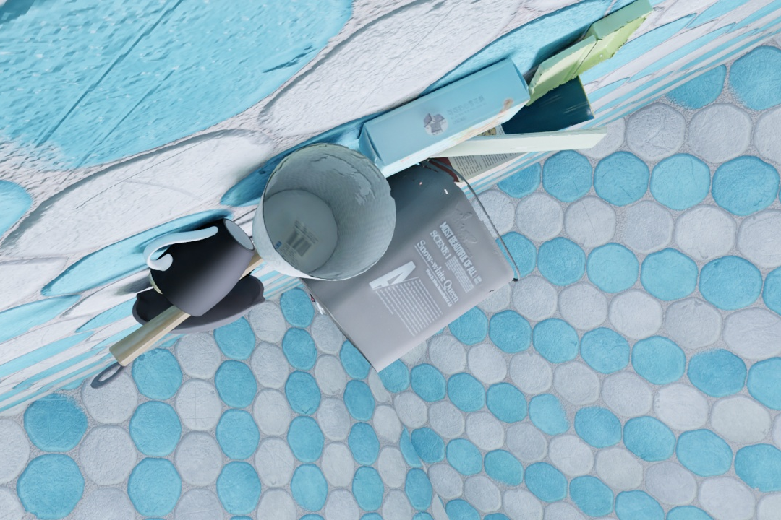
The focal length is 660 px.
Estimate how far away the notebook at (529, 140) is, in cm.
90.7
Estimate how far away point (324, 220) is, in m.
0.64
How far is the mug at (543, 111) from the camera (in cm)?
94.1
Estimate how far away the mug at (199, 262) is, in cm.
75.7
